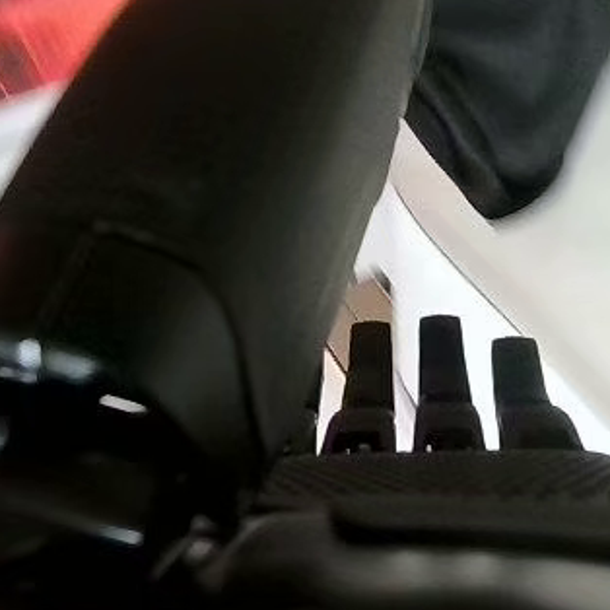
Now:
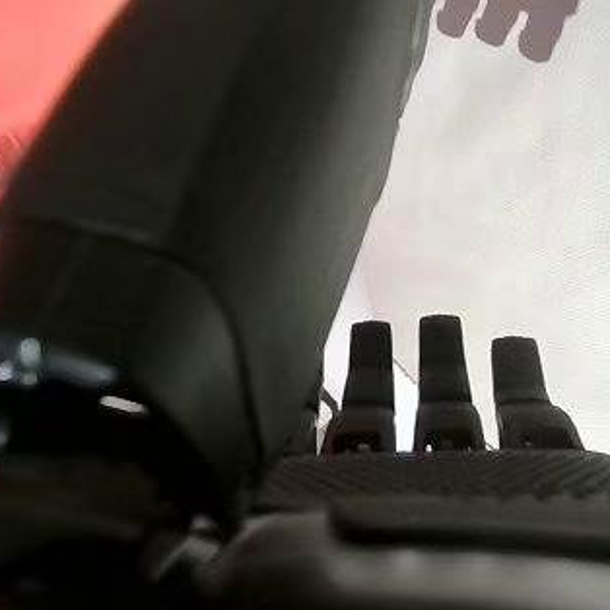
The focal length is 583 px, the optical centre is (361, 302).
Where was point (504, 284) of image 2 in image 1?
hidden
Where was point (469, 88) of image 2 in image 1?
out of view
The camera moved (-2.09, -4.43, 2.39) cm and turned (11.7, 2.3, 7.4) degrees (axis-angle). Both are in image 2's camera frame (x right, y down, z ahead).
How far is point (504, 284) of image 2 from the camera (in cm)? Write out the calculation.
Match in image 1: hidden, so can't triangulate
Depth by eye ≈ 48.0 cm
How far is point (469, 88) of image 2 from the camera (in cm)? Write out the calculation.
Match in image 1: out of view, so can't triangulate
Depth by eye ≈ 42.7 cm
